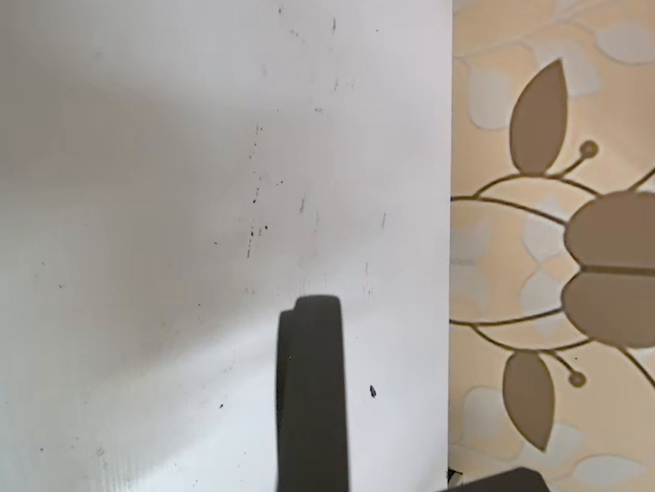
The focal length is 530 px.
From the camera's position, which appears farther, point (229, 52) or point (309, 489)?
point (229, 52)

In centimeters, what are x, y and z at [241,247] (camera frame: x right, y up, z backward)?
(-4.5, -0.1, -26.7)

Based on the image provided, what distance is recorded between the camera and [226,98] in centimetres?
25.4

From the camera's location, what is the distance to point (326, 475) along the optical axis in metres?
0.071

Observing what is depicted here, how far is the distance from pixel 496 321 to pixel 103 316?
512mm

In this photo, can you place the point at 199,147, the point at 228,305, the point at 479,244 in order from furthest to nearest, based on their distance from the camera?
1. the point at 479,244
2. the point at 228,305
3. the point at 199,147

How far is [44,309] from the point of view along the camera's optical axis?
177 mm

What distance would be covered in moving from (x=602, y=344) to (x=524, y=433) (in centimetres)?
13.3

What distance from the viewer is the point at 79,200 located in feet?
0.617

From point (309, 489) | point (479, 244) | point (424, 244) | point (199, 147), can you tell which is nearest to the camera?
point (309, 489)

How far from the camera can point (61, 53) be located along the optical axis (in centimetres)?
18.1

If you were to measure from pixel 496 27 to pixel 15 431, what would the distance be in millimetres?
581

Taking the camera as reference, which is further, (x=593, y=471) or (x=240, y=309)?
(x=593, y=471)

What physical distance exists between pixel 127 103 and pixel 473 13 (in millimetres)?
497

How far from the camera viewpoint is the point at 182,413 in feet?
0.767

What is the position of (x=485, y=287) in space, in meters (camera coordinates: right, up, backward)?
(0.184, -0.048, -0.623)

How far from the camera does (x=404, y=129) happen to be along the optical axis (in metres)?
0.447

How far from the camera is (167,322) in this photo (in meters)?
0.226

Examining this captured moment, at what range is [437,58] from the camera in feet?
1.654

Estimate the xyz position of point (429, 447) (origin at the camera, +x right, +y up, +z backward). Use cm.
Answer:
(10.3, -19.4, -53.3)

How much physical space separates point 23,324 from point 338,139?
22.7 cm

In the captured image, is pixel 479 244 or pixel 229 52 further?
pixel 479 244

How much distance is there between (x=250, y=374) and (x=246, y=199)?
87 mm
